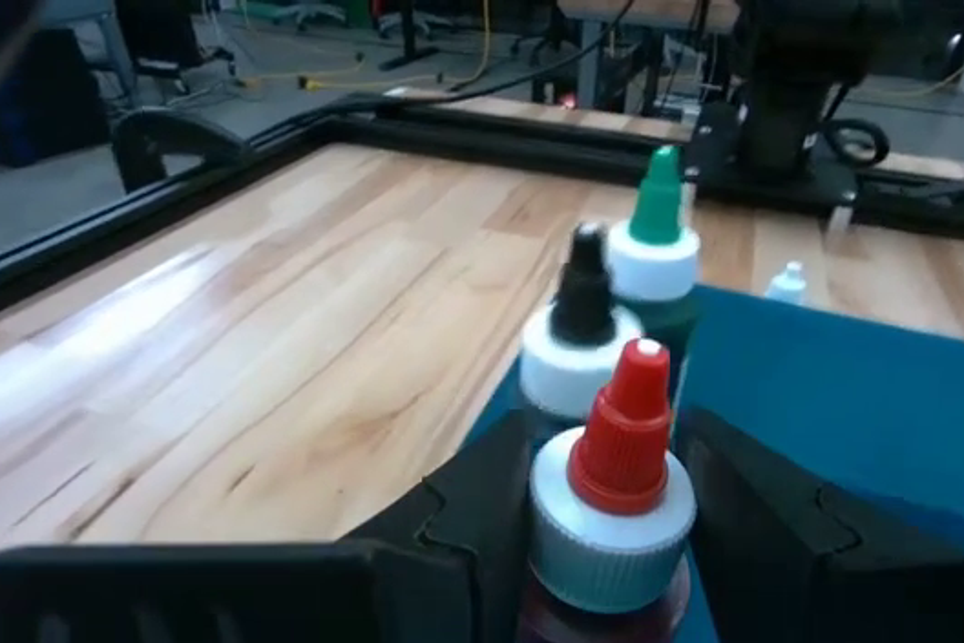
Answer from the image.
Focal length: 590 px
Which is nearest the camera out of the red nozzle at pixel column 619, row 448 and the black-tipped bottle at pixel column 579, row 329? The red nozzle.
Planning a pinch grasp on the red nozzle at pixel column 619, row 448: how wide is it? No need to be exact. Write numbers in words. One centimetre.
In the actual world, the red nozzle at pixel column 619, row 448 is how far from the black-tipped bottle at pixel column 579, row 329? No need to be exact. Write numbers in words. Four centimetres.
